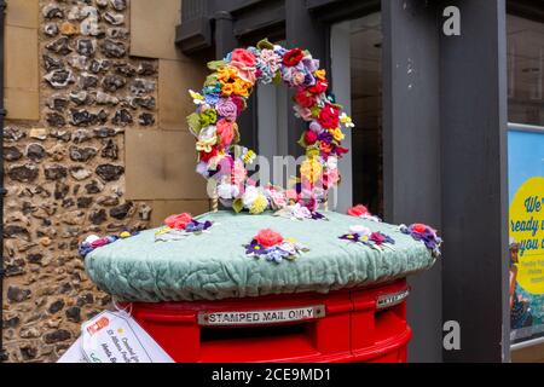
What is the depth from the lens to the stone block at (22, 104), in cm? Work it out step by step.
Opposite edges: (4, 104), (39, 104)
Actual size parallel to the image plane ~ 24.0 cm
Apparent size = 39 - 4 = 35 px
Focal length ~ 630 px
Distance from the camera = focal length * actual size / apparent size = 630 * 24.0 / 35 = 432.0 cm
